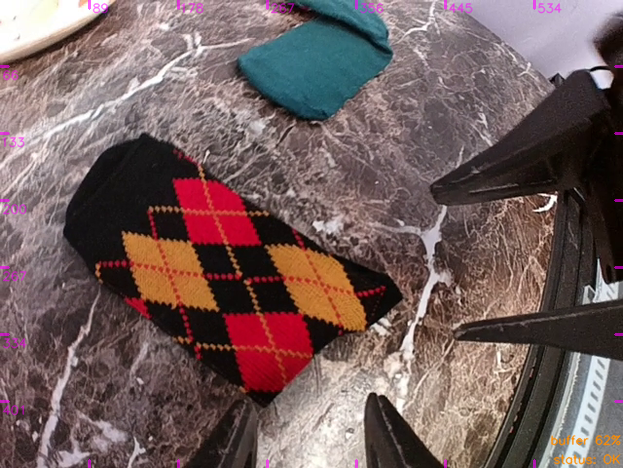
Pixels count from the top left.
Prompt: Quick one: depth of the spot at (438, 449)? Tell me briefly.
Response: The depth of the spot at (438, 449) is 15.5 cm.

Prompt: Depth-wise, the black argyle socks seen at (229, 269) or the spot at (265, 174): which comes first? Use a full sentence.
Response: In the comparison between the black argyle socks seen at (229, 269) and the spot at (265, 174), the closer to the camera is the black argyle socks seen at (229, 269).

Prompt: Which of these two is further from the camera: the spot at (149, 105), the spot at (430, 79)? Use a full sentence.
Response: Checking the spot at (149, 105) against the spot at (430, 79), the farther from the camera turns out to be the spot at (430, 79).

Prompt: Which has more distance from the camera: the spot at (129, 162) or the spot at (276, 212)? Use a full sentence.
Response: Of the spot at (276, 212) and the spot at (129, 162), the one with the larger depth is the spot at (276, 212).

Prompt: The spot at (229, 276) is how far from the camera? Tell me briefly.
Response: The spot at (229, 276) sits 15.2 cm from the camera.

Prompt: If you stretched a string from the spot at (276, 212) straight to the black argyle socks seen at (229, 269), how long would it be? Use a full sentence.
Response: The distance of the spot at (276, 212) from the black argyle socks seen at (229, 269) is about 4.8 cm.

